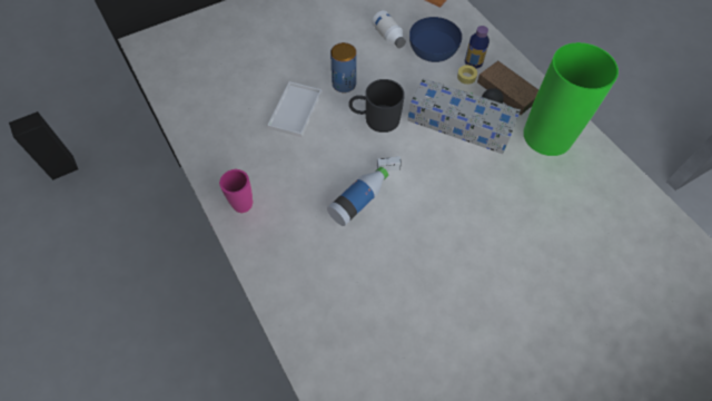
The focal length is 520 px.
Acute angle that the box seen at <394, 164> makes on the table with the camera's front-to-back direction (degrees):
81 deg
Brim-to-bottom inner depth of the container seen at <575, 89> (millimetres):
242mm
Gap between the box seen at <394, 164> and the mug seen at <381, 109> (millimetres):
96mm
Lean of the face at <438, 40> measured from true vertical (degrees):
90 deg
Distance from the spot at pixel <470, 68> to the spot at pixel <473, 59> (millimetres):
25mm
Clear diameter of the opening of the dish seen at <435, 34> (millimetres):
145mm
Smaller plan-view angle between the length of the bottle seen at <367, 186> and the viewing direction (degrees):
42 deg
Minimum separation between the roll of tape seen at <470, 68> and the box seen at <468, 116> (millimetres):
90mm
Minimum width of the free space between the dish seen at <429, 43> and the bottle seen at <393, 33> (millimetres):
10mm
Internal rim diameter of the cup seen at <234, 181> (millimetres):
55mm
